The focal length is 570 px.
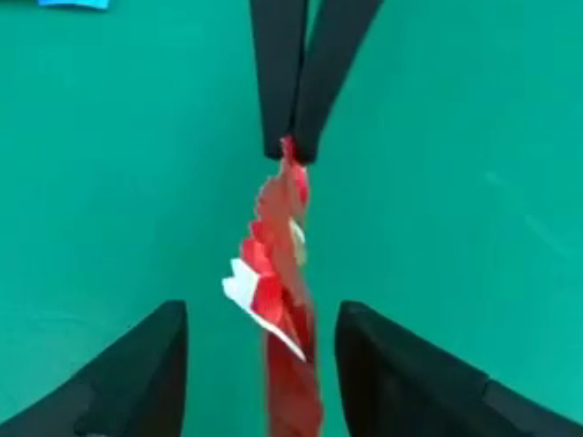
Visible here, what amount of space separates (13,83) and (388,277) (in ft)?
0.59

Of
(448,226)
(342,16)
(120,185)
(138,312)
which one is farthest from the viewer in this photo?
(448,226)

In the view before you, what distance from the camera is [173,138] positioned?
0.792 ft

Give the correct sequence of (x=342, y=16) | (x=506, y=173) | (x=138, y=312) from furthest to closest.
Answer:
1. (x=506, y=173)
2. (x=138, y=312)
3. (x=342, y=16)

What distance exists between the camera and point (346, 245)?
238 millimetres

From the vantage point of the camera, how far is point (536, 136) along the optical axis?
29.4 cm

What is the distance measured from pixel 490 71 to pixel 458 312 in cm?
13.7

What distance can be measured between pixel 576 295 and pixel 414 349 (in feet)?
0.65

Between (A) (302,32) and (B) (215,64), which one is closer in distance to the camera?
(A) (302,32)

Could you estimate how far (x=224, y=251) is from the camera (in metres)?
0.22

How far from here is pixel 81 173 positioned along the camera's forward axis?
0.22m

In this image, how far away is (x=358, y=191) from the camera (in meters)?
0.25

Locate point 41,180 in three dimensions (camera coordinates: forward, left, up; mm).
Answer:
(216, 100, 15)

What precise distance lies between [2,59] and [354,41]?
19.3cm

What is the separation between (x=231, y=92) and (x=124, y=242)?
0.09 metres

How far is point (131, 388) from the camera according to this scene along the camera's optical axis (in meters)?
0.07

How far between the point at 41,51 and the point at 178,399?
0.691 feet

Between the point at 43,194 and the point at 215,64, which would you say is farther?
the point at 215,64

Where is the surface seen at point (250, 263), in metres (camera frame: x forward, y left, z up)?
(0.082, 0.006, -0.006)

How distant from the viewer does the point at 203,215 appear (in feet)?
0.75

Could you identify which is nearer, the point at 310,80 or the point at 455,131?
the point at 310,80

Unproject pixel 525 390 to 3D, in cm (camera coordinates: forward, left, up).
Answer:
(22.8, -8.5, -6.4)

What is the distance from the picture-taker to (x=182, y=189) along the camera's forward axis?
0.23 meters
